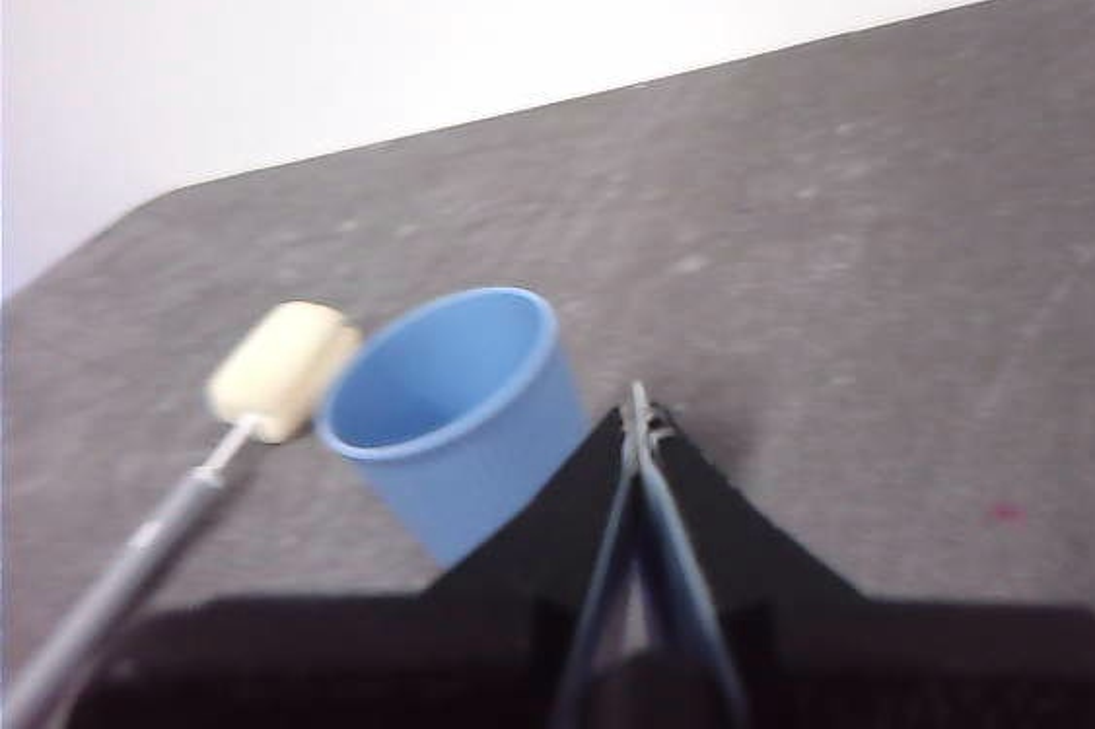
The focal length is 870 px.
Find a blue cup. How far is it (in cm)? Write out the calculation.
Location: (442, 446)
Edges: (376, 490), (555, 320)
Size in pixels = √((555 − 376)² + (490 − 320)²) = 247 px
True size ≈ 7.6 cm
Depth = focal length × true size ÷ size in pixels = 870 × 7.6 ÷ 247 = 26.8 cm
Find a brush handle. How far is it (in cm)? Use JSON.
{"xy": [102, 607], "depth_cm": 38.9}
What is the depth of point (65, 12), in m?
0.895
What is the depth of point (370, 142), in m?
0.906
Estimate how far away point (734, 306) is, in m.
0.452
